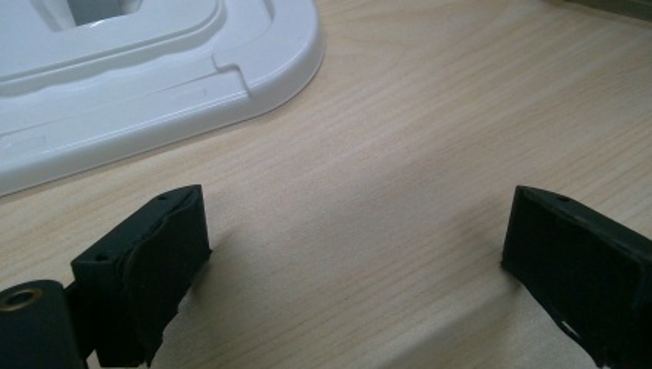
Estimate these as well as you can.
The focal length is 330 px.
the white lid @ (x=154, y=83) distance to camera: 0.121 m
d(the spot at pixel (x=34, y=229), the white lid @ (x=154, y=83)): 0.061 m
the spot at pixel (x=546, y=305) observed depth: 0.076 m
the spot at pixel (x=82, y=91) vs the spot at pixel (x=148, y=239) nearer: The spot at pixel (x=148, y=239)
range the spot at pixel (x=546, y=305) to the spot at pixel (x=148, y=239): 0.088 m
